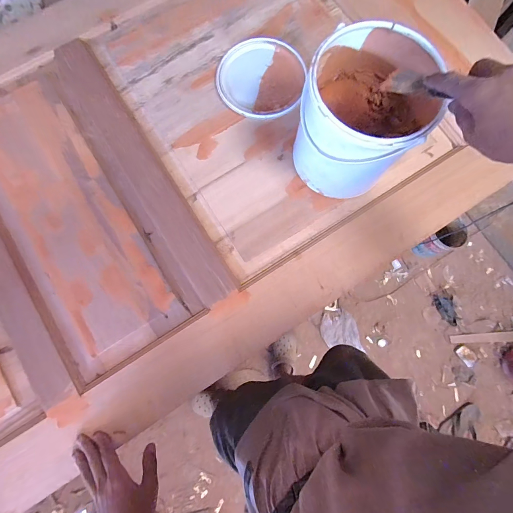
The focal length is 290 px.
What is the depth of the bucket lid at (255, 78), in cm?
57.2
